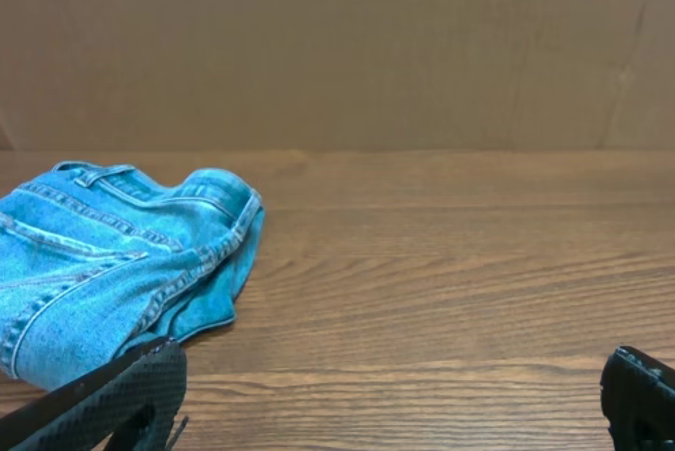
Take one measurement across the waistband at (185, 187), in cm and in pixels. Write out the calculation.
Actual size ≈ 18.6 cm
Edges: (55, 166), (259, 200)
Size in pixels = √((259 − 55)² + (200 − 166)²) = 207 px
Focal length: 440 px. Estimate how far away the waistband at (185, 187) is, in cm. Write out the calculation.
Distance = focal length × actual size / size in pixels = 440 × 18.6 / 207 = 39.5 cm
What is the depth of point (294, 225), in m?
0.449
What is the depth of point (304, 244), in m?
0.421
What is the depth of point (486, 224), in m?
0.464
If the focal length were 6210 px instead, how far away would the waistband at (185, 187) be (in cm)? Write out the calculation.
Distance = focal length × actual size / size in pixels = 6210 × 18.6 / 207 = 558.0 cm
